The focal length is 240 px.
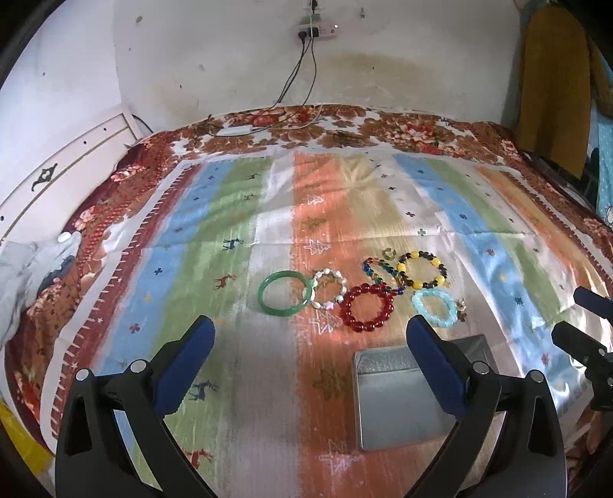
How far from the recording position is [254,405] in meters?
0.197

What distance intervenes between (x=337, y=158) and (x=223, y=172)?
0.321 metres

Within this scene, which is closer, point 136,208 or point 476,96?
point 136,208

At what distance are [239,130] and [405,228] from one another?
2.491 feet

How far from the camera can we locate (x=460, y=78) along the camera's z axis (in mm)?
739

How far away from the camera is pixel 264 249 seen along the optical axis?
1.218 ft

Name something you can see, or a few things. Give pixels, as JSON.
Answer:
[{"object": "yellow-and-dark bead bracelet", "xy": [421, 270]}, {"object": "white bead bracelet", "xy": [329, 287]}, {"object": "tin box", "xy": [398, 398]}, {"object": "power strip", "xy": [315, 28]}]

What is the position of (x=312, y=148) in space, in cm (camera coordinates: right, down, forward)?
(0.6, -32.9, 69.5)

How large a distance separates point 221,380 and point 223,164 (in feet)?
1.973

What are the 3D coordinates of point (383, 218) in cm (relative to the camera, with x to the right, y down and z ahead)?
(13.6, -6.4, 42.2)

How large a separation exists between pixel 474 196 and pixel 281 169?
0.524 metres

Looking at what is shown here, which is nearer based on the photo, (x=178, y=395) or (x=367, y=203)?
(x=178, y=395)

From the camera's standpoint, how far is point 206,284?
0.317 m

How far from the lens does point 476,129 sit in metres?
0.815

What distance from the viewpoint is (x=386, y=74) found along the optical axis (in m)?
0.782

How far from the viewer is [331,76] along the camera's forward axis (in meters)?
0.796

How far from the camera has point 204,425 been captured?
0.173 m

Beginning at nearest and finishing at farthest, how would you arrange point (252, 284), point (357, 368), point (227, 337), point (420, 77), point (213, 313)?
point (357, 368) < point (227, 337) < point (213, 313) < point (252, 284) < point (420, 77)
